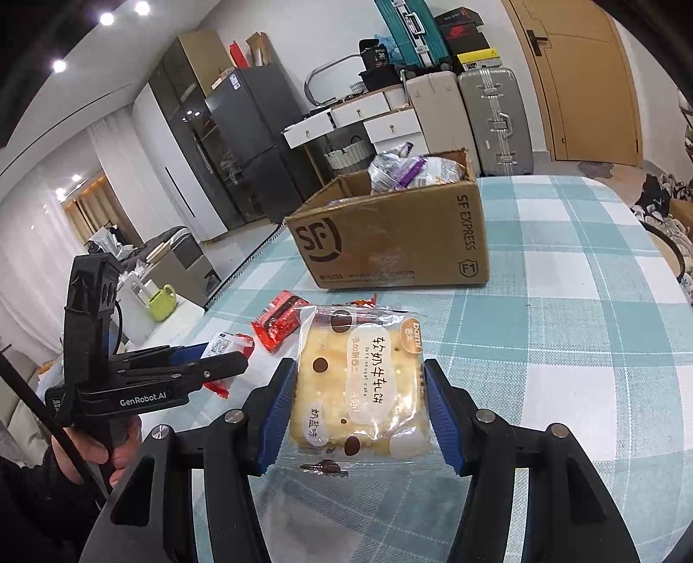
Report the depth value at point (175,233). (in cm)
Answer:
About 181.4 centimetres.
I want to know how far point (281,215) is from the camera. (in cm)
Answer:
About 265.4 centimetres.
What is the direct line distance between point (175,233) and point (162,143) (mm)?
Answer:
About 1961 millimetres.
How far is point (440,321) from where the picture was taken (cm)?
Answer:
About 26.5 centimetres.
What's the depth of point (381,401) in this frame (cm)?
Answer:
About 10.7 centimetres.
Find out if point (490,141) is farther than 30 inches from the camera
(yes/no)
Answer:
Yes.
